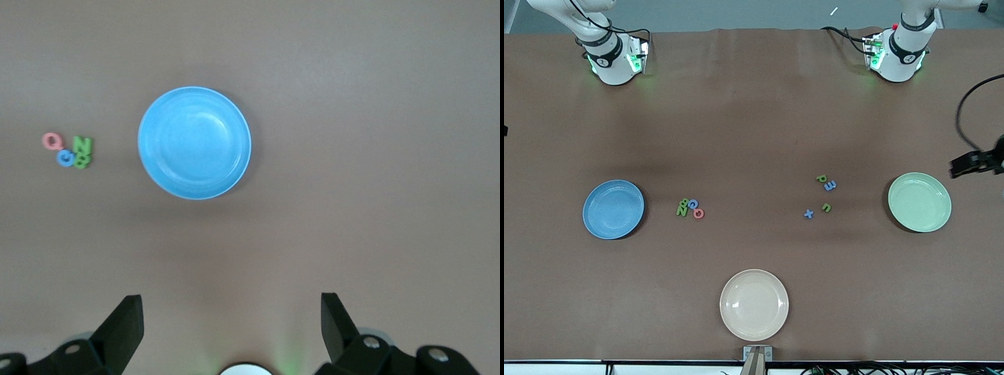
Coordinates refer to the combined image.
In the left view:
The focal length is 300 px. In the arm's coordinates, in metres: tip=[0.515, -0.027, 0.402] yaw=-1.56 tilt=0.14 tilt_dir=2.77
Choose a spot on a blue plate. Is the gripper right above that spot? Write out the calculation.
Blue plate: pixel (194, 143)
Spot straight below the gripper: (255, 166)
Offset right in the image ≈ -0.110 m
Offset up in the image ≈ 0.043 m
Image right, in the arm's axes = (cos(yaw), sin(yaw)) = (cos(-1.56), sin(-1.56)) = (0.011, -1.000)
Image up, in the arm's axes = (-sin(yaw), cos(yaw)) = (1.000, 0.011)
Move = offset right × image right + offset up × image up = -0.110 × (0.011, -1.000) + 0.043 × (1.000, 0.011) = (0.042, 0.110) m
Goal = tip + move = (0.515, -0.027) + (0.042, 0.110) = (0.557, 0.083) m
Distance to move = √(0.042² + 0.110²) = 0.118 m
Lined up (within 0.02 m)? 0.118 ≥ 0.02, so no
